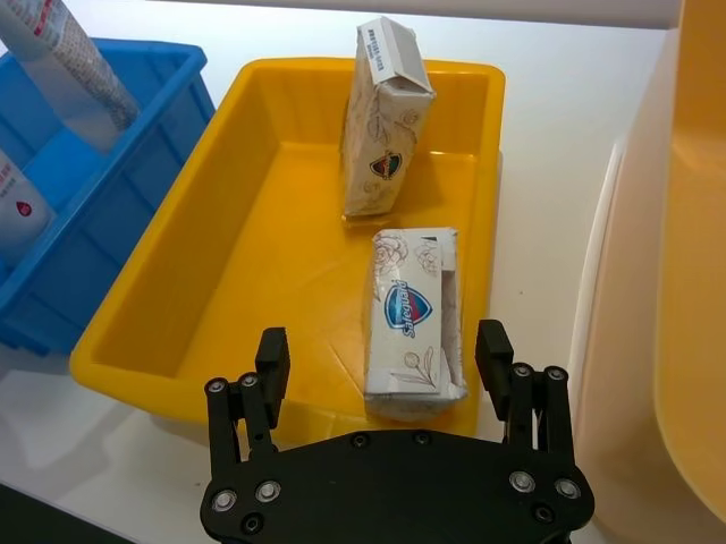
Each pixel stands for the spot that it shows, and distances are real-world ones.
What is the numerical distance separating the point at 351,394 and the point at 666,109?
200 millimetres

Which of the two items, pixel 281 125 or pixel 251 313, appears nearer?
pixel 251 313

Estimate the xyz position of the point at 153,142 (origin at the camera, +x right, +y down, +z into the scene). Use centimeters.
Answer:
(-14.6, -8.9, 30.6)

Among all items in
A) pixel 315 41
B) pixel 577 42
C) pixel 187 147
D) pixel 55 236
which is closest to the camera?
pixel 55 236

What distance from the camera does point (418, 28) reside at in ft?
1.438

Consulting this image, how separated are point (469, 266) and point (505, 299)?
0.081m

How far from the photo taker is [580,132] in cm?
34.2

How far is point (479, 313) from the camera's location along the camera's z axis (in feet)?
0.630

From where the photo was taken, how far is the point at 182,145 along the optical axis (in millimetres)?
336

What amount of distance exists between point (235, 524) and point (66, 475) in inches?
8.09

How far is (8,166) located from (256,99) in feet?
0.536

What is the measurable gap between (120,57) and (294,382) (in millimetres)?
291

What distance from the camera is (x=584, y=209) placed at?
0.304 metres

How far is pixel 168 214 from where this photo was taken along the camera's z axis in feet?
0.800

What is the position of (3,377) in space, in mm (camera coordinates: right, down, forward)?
(-227, 67, 278)

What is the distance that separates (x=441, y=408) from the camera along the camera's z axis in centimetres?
14.5

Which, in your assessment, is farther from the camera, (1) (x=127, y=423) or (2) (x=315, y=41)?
(2) (x=315, y=41)

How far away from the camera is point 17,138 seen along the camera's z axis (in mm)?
368

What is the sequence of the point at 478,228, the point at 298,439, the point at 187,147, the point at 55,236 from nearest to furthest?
the point at 298,439 < the point at 478,228 < the point at 55,236 < the point at 187,147

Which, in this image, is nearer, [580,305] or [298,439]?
[298,439]

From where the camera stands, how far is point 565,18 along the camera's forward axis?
0.423 meters

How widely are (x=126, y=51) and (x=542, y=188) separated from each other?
331 mm

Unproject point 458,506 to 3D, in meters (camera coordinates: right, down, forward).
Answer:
(0.021, 0.053, 0.100)
